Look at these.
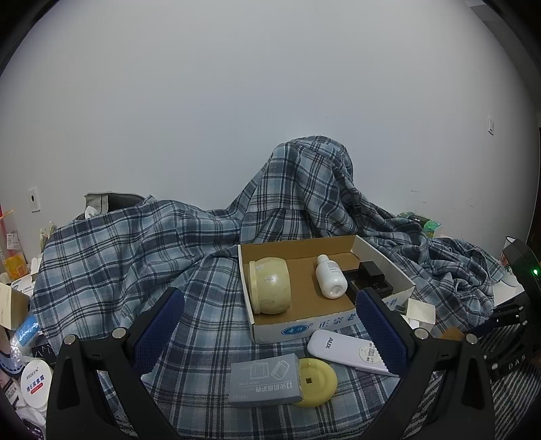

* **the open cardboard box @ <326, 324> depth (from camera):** 8.7 in
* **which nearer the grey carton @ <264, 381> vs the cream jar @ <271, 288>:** the grey carton
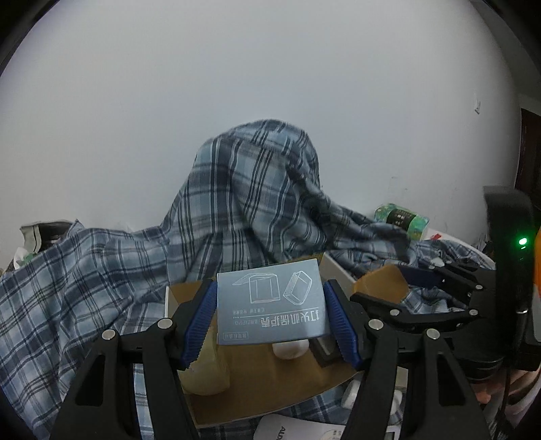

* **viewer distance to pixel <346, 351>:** 2.7 in
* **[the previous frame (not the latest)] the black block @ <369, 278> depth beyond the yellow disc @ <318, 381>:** 4.7 in
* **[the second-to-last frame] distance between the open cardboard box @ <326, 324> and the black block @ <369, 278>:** 4.3 in
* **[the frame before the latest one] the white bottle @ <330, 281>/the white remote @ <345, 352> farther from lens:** the white bottle
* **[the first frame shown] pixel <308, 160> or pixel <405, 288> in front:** pixel <405, 288>
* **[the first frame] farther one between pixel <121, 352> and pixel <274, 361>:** pixel <274, 361>
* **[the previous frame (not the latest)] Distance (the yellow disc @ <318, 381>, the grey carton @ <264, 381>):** 2.2 in
